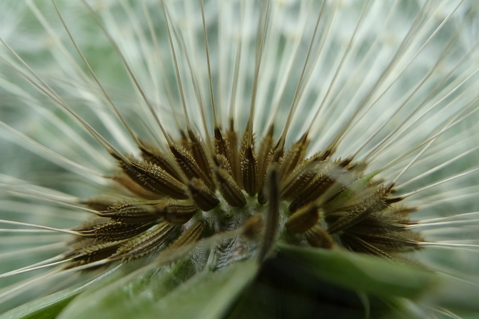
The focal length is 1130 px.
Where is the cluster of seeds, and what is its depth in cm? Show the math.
Location: (242, 201)
Edges: (85, 204), (411, 210)
Apparent size = √((411 - 85)² + (210 - 204)²) = 326 px
Physical size ≈ 1.5 cm
Distance = focal length · physical size / apparent size = 1130 · 1.5 / 326 = 5.2 cm
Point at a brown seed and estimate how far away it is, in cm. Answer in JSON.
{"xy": [155, 179], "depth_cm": 5.4}
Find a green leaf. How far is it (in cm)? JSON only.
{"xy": [362, 272], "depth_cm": 4.5}
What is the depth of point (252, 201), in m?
0.053
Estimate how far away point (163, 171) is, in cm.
5.5
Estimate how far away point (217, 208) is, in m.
0.053
